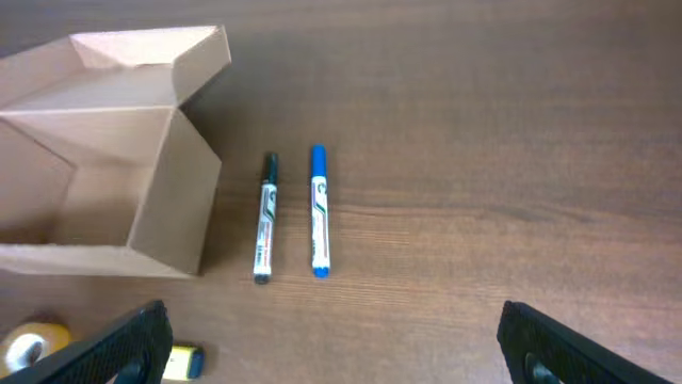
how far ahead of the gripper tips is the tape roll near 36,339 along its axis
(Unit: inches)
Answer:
6.4 inches
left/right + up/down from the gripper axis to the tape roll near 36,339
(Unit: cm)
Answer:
28.5 centimetres to the left, 19.1 centimetres down
